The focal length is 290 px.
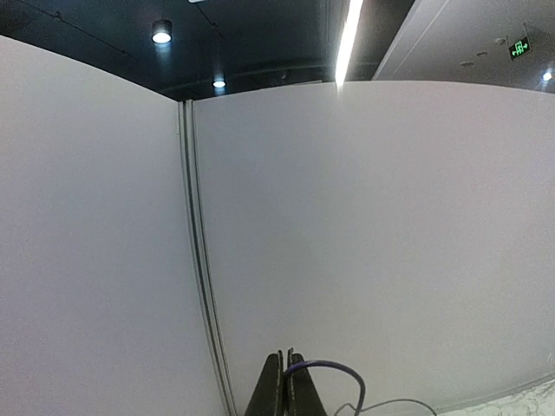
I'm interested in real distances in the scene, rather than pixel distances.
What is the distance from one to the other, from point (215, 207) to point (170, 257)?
0.555ft

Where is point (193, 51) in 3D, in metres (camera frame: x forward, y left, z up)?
(3.533, 1.243, 2.259)

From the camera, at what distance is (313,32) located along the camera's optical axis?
3.34 m

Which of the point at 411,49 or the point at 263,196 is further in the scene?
the point at 411,49

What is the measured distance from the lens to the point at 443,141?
1.984 feet

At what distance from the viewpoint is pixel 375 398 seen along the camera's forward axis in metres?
0.71

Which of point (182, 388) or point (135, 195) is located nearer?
point (135, 195)

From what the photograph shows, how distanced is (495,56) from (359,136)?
2.89m

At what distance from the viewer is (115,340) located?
0.37 m

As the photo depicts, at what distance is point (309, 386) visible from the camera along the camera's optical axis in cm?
6.9

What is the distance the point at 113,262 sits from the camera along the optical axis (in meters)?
0.40

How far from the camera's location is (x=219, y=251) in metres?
0.70

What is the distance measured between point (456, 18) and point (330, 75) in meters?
1.95

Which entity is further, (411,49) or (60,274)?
(411,49)

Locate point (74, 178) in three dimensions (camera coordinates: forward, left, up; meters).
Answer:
(0.324, 0.281, 0.048)

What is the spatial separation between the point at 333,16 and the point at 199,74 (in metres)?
1.97

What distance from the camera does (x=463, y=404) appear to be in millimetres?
669

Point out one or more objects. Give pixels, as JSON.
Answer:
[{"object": "green ceiling sign", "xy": [521, 48]}, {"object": "single thin black cable", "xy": [328, 364]}]
